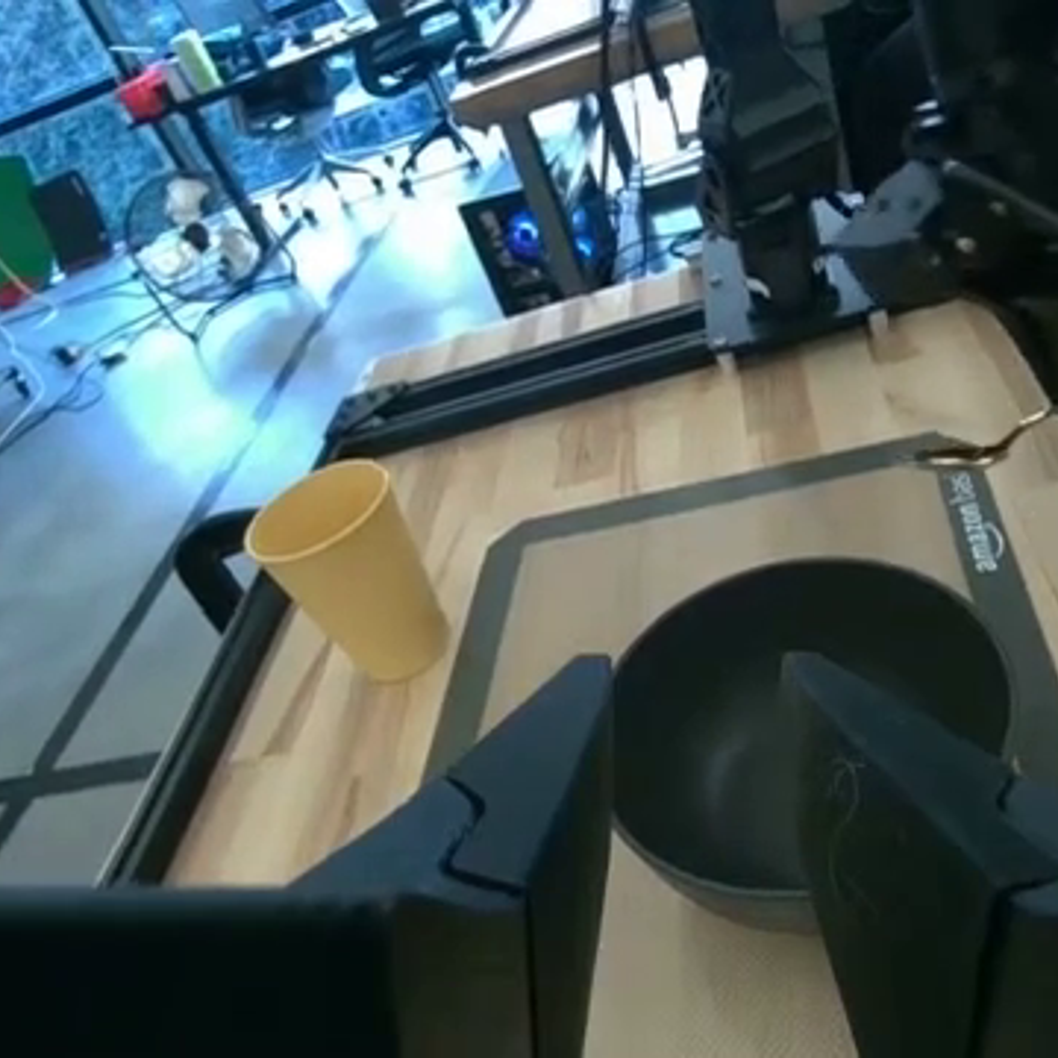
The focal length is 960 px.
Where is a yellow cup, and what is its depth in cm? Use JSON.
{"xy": [330, 542], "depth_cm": 47.3}
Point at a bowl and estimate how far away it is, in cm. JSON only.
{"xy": [859, 612], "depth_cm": 38.4}
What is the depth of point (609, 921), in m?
0.382
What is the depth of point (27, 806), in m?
1.951
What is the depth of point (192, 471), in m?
2.985
